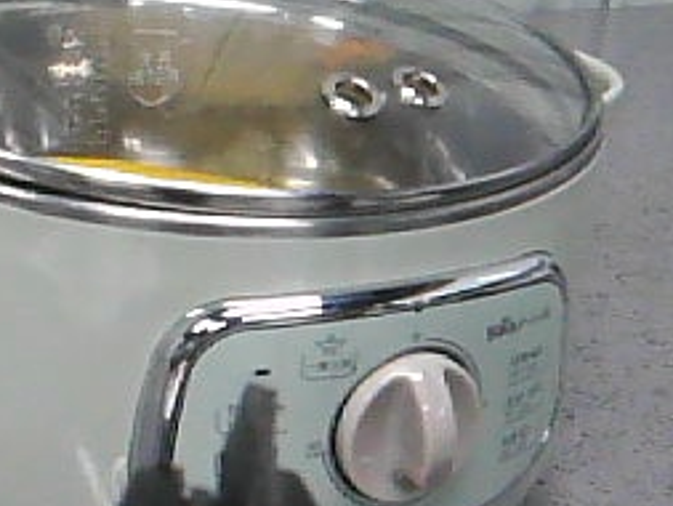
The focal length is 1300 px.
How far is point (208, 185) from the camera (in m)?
0.290
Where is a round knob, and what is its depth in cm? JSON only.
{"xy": [408, 422], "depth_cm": 30.6}
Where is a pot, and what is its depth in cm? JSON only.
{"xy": [102, 174], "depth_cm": 29.0}
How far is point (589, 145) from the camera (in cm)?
36.1
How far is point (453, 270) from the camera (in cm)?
31.1
